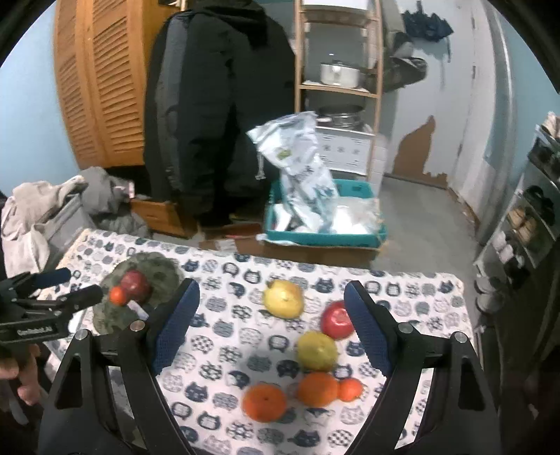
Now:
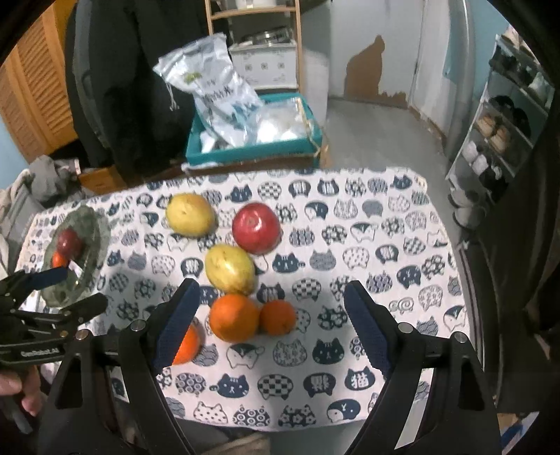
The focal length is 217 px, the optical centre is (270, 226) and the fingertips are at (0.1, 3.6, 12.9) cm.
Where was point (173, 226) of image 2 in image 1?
[268, 307]
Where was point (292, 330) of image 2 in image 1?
[355, 398]
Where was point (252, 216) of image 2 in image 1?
[342, 313]
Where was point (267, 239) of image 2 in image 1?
[349, 331]
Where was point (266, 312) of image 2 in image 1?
[340, 386]
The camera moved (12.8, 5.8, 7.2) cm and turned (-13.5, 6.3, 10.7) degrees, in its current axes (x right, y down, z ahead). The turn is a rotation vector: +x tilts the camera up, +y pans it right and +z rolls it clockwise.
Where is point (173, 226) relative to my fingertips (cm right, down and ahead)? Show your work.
In image 1: (268, 307)
Lens distortion: too large to triangulate
Estimated depth ≈ 31.1 cm
Right of the camera ≈ -15.1 cm
Down from the camera ≈ -0.1 cm
From the fingertips = (right, down, depth) − fingertips = (-15.1, -0.1, 31.1) − (0.1, 3.6, 12.9) = (-15.2, -3.7, 18.2) cm
Between the fingers? no
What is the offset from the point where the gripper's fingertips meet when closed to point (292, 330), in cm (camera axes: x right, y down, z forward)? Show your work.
In image 1: (355, 398)
Lens distortion: too large to triangulate
Estimated depth ≈ 25.9 cm
Right of the camera ≈ 2.9 cm
Down from the camera ≈ 13.5 cm
From the fingertips = (right, down, depth) − fingertips = (2.9, 13.5, 25.9) − (0.1, 3.6, 12.9) = (2.8, 9.9, 13.0) cm
Between the fingers? no
